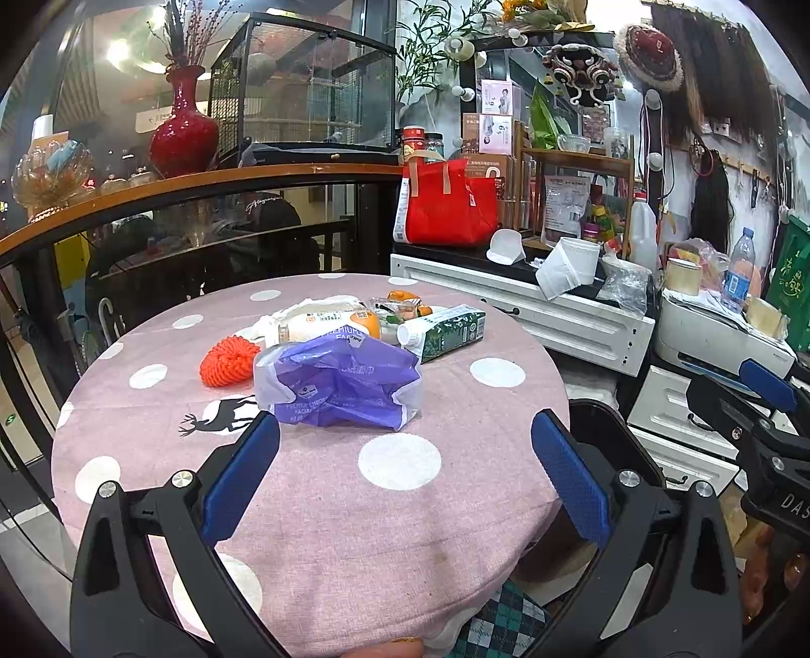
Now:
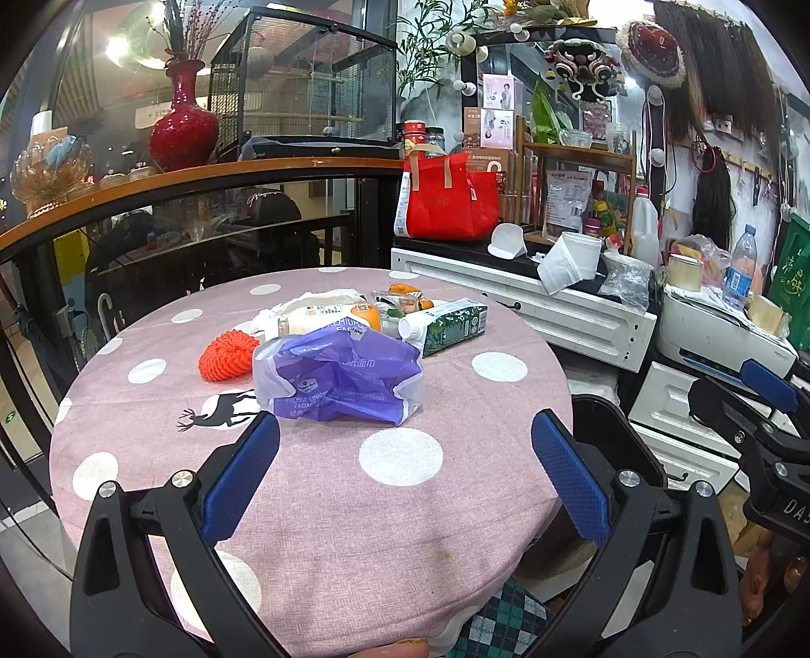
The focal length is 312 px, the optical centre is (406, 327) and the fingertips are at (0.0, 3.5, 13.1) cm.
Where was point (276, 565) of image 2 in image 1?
[277, 568]
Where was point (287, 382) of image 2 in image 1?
[288, 388]
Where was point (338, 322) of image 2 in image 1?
[337, 330]
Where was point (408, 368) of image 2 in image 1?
[406, 375]
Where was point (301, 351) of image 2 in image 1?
[302, 358]
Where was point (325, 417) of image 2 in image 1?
[325, 422]
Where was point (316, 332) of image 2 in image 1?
[316, 339]
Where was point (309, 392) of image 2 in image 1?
[309, 398]
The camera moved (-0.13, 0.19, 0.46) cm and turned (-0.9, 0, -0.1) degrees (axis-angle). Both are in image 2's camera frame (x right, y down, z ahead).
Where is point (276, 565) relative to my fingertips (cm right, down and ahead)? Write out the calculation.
In image 1: (277, 568)
Lens distortion: too large to triangulate
Estimated depth ≈ 14.7 cm
Right of the camera ≈ -8.6 cm
Down from the camera ≈ 15.7 cm
From the fingertips = (right, down, depth) - fingertips = (-8.6, 15.7, 14.7) - (0.0, 3.5, 13.1) = (-8.6, 12.2, 1.6) cm
Between the fingers? no
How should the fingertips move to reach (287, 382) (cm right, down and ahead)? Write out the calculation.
In image 1: (288, 388)
Lens distortion: small
With the camera's turn undone = (288, 388) rotated by (0.9, 0, 0.1) degrees = (288, 383)
Shift in x = 288 - 287 = 1 px, too small to triangulate
Estimated depth ≈ 23.6 cm
Right of the camera ≈ -9.6 cm
Down from the camera ≈ 4.5 cm
From the fingertips = (right, down, depth) - fingertips = (-9.6, 4.5, 23.6) - (0.0, 3.5, 13.1) = (-9.6, 1.0, 10.5) cm
Between the fingers? no
